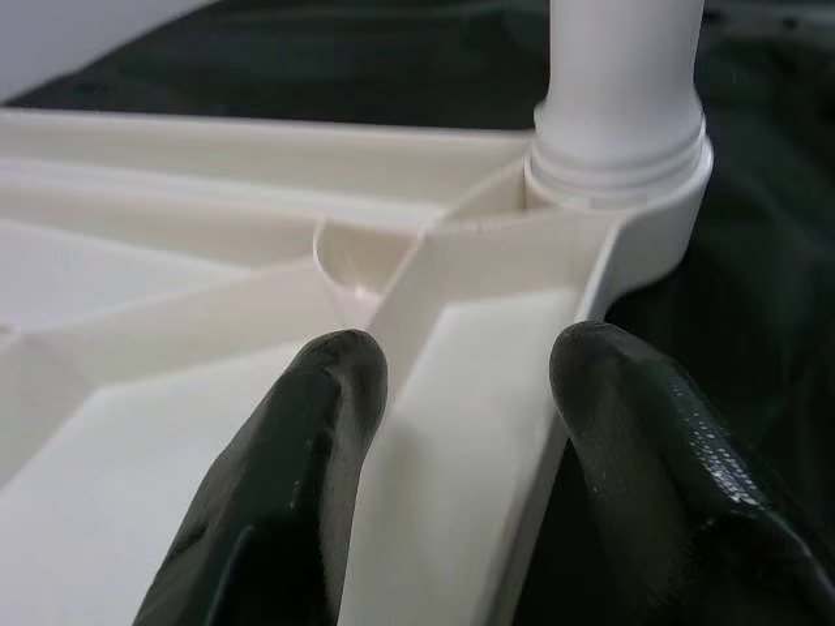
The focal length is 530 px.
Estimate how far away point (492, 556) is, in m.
0.09
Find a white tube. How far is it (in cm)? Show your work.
Pixel: (619, 140)
Edges: (544, 103), (698, 103)
Apparent span = 698 - 544 = 154 px
Physical span ≈ 4.2 cm
Depth = focal length × physical span / apparent span = 530 × 4.2 / 154 = 14.5 cm
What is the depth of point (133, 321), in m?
0.17
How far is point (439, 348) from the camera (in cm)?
15.3
